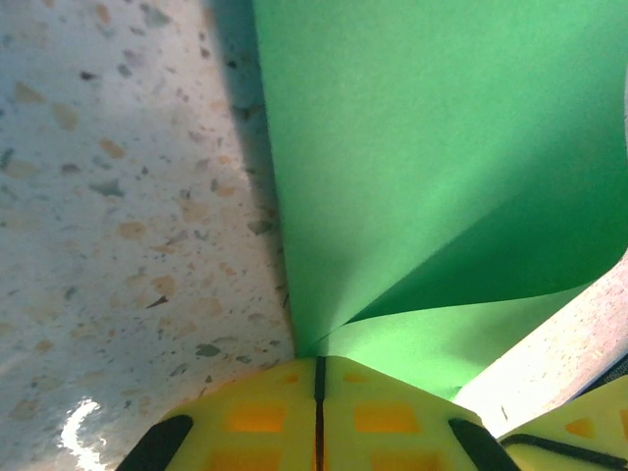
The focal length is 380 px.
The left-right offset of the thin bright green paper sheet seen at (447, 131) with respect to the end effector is 25 millimetres to the right.
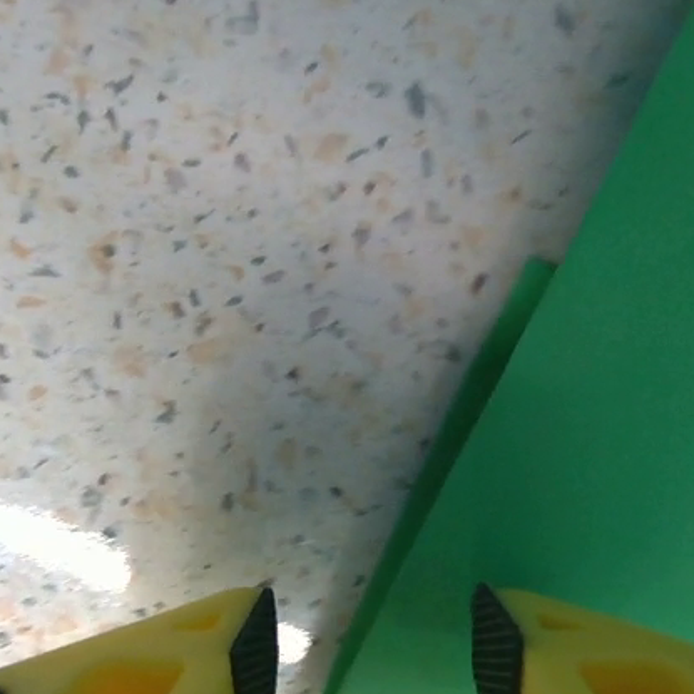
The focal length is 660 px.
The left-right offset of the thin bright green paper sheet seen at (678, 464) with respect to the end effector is 47 millimetres to the right.
